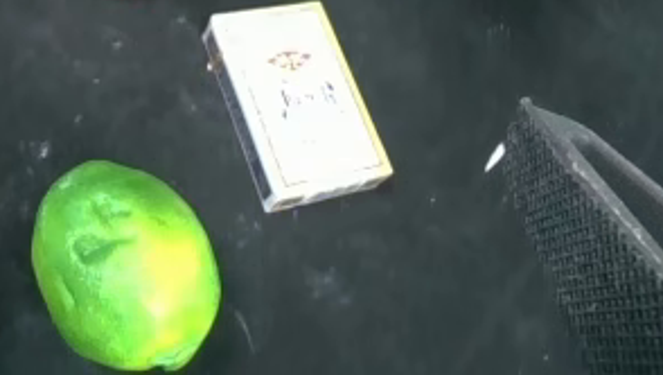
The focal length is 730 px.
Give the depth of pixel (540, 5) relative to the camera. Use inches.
18.5 in.
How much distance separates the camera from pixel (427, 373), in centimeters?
34.1 cm.
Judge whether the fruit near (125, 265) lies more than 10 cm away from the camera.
Yes.
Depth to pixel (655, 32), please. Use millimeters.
504 mm.
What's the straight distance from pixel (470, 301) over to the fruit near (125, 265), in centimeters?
18.6 cm.
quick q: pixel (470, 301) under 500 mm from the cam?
Yes.
